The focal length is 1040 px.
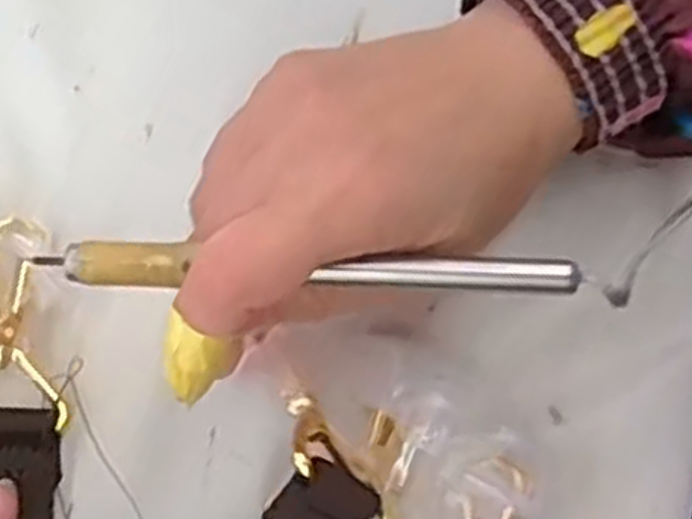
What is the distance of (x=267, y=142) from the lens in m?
0.258

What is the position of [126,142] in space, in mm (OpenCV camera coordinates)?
(-72, -38, 334)

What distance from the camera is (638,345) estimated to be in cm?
31.4

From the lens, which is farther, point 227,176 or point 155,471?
point 155,471

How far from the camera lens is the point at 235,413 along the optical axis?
310 millimetres

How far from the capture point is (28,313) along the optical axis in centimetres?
30.2

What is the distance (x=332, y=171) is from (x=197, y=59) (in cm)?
11.8

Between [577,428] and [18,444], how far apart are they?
0.164m

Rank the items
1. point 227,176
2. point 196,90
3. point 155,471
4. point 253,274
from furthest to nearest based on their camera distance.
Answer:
point 196,90, point 155,471, point 227,176, point 253,274

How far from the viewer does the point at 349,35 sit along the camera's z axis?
0.350 m

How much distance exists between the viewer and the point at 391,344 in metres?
0.307

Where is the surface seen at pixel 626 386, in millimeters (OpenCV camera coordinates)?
(82, 38, 313)

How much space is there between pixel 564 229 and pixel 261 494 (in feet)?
0.421

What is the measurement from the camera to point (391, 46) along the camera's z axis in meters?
0.283

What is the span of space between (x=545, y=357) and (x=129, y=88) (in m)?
0.159

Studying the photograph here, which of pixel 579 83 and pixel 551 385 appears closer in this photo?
pixel 579 83

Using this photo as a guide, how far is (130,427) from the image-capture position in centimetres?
30.3

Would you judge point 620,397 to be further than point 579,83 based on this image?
Yes

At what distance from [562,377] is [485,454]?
0.037m

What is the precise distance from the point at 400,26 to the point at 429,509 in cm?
16.1

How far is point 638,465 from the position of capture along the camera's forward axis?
30.8 cm

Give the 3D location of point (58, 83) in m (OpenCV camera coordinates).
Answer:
(-0.095, -0.058, 0.338)

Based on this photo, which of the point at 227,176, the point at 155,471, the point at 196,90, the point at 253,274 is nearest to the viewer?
the point at 253,274
